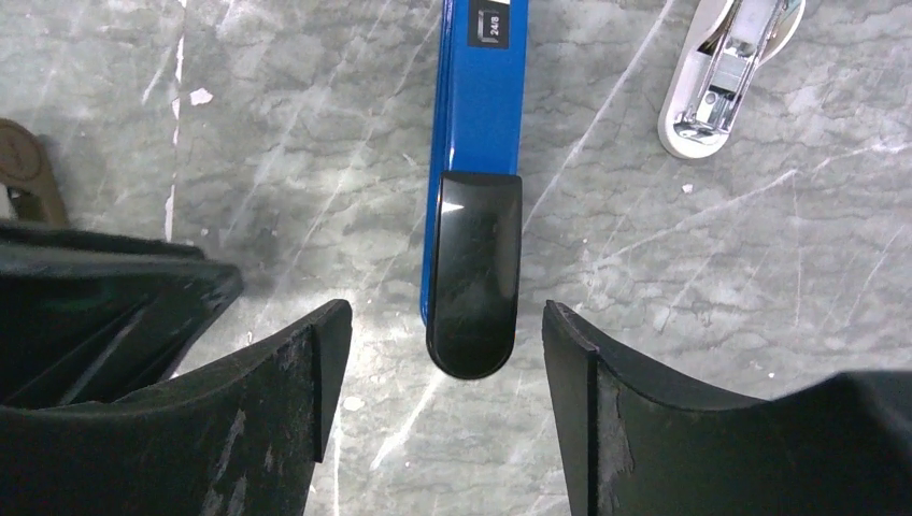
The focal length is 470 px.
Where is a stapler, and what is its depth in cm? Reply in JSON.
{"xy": [742, 29], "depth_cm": 16.7}
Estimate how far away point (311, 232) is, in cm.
19.4
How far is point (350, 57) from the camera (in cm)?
18.3
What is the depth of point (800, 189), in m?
0.197
